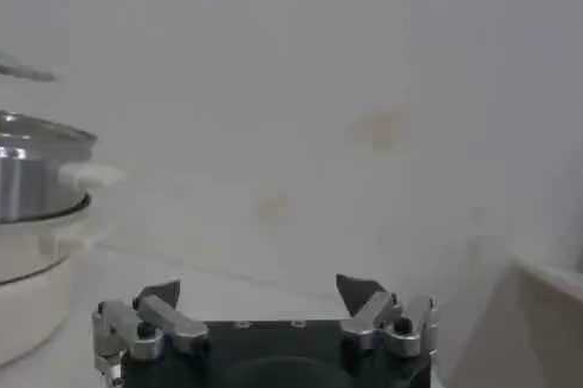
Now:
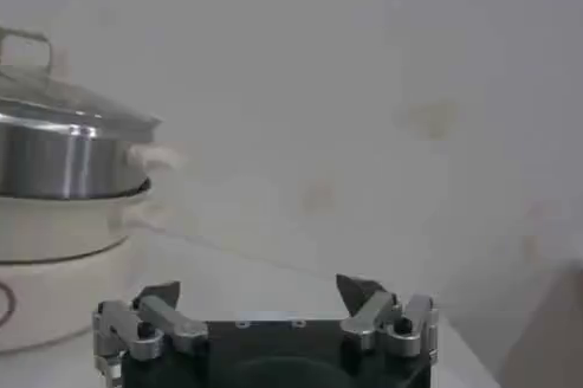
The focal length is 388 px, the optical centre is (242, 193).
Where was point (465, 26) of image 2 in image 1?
[404, 42]
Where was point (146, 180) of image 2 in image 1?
[84, 198]
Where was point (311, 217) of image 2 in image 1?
[265, 229]
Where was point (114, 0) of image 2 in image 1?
[60, 15]
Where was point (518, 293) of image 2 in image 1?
[465, 297]
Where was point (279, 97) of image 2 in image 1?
[230, 111]
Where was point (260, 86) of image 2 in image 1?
[211, 101]
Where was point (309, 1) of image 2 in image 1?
[256, 18]
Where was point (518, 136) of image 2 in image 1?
[458, 146]
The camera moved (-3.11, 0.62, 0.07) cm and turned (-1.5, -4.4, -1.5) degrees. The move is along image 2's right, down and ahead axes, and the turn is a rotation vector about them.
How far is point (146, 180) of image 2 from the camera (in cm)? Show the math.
Match in image 1: (84, 198)
Lens distortion: small
Without the rotation = (84, 198) rotated by (1.5, 4.4, 1.5) degrees = (118, 184)
Parallax in x = 118 − 146 = -28 px
Pixels from centre = 118 − 242 = -124 px
Depth = (focal length × move right − pixels from centre × move ahead) / parallax = (388 × (-3.11) − (-124) × 0.07) / (-28) = (-1206.68 − (-8.68)) / (-28) = -1198 / (-28) = 42.8 cm
